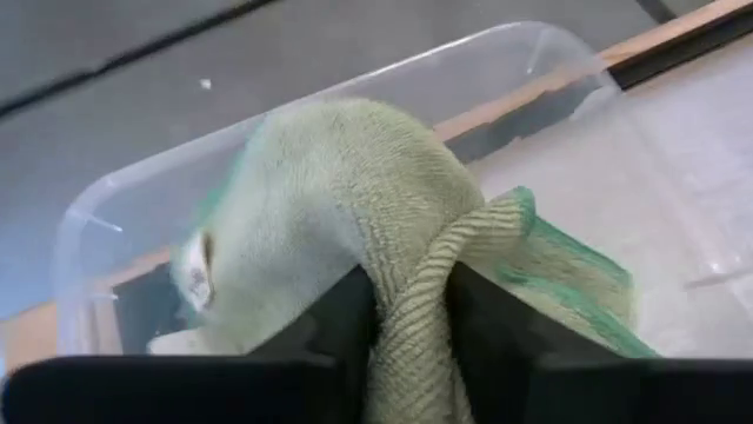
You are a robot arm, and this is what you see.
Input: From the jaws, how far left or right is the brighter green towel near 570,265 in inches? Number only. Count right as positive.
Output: 1.9
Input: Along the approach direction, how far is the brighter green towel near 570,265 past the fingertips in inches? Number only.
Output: 0.4
